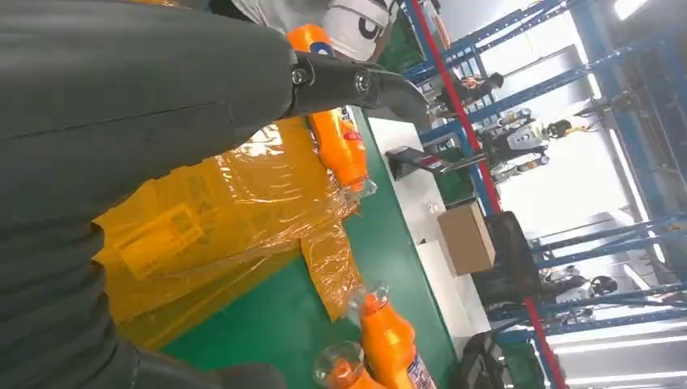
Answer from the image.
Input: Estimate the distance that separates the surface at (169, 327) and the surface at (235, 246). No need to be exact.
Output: The actual distance between the surface at (169, 327) and the surface at (235, 246) is close to 9 cm.
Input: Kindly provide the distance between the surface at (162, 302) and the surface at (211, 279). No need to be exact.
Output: Taking depth into account, the surface at (162, 302) and the surface at (211, 279) are 5 cm apart.
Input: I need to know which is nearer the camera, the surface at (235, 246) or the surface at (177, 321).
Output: In this photo, of the surface at (235, 246) and the surface at (177, 321), the one closer to the camera is the surface at (177, 321).
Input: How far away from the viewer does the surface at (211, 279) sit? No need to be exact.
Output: Measured from the camera, the surface at (211, 279) is 30 cm away.
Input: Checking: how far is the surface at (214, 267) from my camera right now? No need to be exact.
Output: The picture puts the surface at (214, 267) at a depth of 31 cm.
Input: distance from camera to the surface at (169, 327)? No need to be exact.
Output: The surface at (169, 327) appears at a camera distance of 26 cm.
